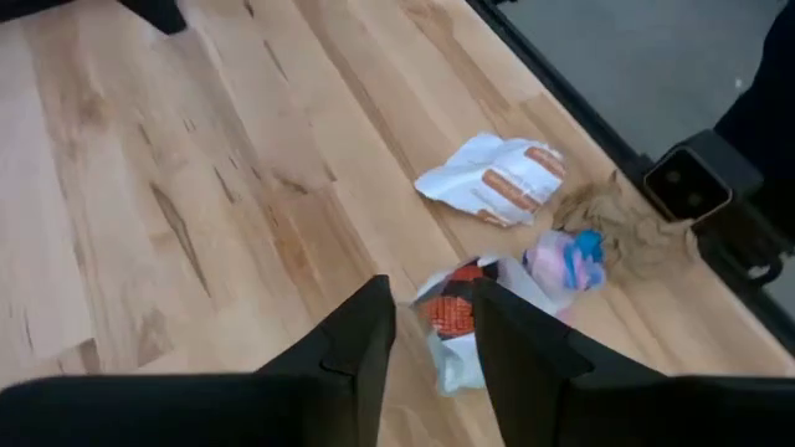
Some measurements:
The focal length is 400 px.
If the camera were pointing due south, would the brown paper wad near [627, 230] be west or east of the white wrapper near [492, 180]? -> west
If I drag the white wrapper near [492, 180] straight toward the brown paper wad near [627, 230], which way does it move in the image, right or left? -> right
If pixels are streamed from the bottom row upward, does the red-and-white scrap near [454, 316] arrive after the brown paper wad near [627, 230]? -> no
